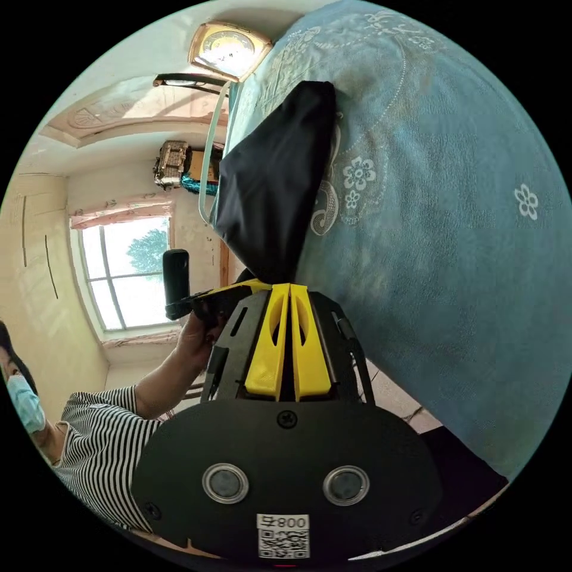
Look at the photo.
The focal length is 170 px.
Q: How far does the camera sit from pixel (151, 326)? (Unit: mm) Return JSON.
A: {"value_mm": 3138}
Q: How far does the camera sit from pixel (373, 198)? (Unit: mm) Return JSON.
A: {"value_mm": 142}
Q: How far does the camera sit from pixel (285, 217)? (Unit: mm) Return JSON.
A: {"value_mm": 247}
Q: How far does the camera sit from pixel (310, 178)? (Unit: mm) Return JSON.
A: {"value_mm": 193}
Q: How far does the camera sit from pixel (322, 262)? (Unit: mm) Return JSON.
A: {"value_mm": 209}
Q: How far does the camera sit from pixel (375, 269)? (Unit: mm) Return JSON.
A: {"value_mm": 150}
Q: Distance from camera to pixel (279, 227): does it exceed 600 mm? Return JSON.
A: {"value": false}
